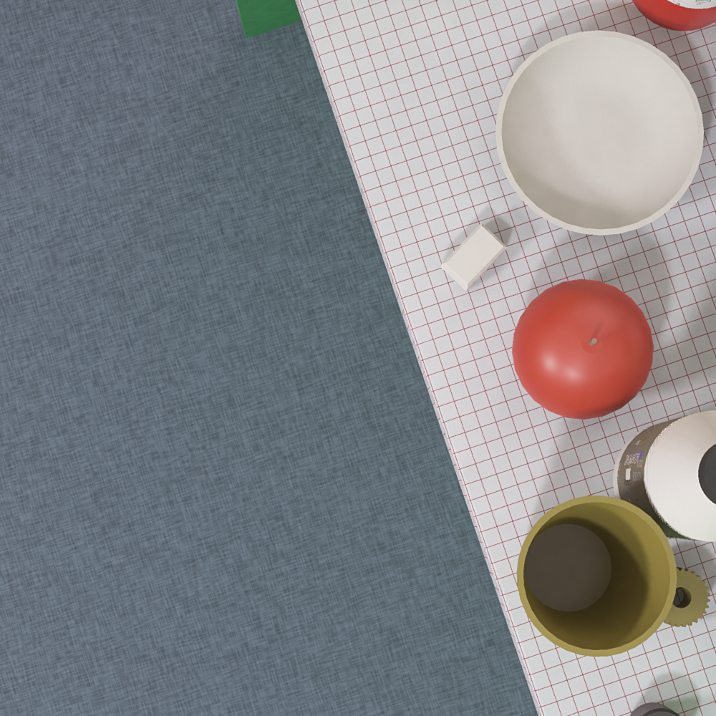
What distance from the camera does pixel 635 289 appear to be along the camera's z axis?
0.862 m

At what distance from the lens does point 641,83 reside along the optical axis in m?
0.862

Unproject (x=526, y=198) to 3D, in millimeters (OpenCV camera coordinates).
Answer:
(85, -81, 842)

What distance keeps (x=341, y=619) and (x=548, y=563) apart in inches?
35.17

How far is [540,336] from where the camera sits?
0.803 metres

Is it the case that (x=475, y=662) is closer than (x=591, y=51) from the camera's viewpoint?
No

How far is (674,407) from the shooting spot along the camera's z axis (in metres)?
0.856

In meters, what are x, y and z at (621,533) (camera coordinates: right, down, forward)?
(0.127, 0.084, 0.800)

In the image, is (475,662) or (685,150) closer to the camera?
(685,150)

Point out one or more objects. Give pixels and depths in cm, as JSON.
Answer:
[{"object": "bowl", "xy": [599, 132], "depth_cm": 86.5}, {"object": "cup", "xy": [596, 576], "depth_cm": 84.5}]

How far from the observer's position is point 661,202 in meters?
0.846

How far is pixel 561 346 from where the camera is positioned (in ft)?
2.613

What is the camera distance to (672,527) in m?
0.749

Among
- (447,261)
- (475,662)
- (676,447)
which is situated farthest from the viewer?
(475,662)

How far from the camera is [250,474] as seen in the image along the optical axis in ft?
5.673

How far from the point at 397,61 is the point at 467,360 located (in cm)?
16.2

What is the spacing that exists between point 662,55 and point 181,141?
3.207 feet

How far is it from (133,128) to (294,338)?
0.282 m
